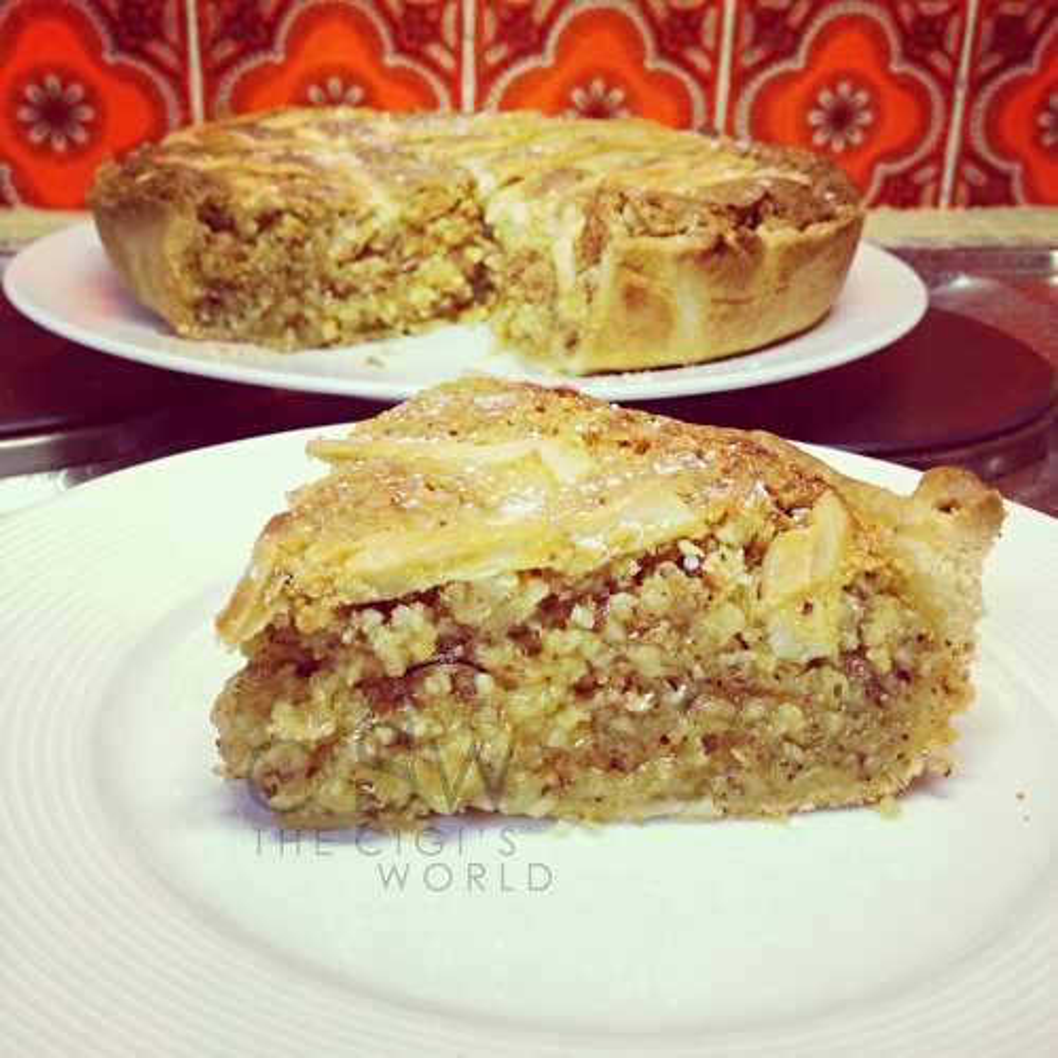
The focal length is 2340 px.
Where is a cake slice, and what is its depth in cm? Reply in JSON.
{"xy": [595, 618], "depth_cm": 33.6}
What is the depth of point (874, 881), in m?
0.325
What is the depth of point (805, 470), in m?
0.356
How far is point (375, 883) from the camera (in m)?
0.321
